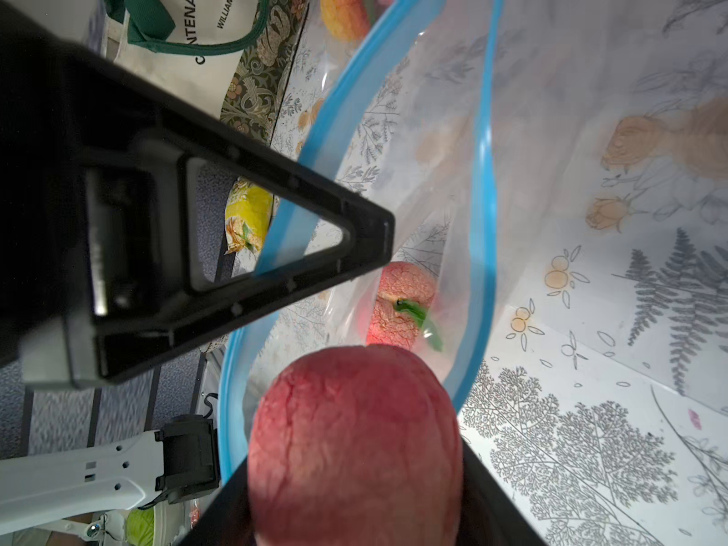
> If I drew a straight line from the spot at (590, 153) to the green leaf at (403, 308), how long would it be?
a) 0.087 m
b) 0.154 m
b) 0.154 m
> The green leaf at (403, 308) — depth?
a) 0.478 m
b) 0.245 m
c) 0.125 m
b) 0.245 m
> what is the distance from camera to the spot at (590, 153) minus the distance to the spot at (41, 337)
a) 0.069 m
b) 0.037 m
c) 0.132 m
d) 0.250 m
c) 0.132 m
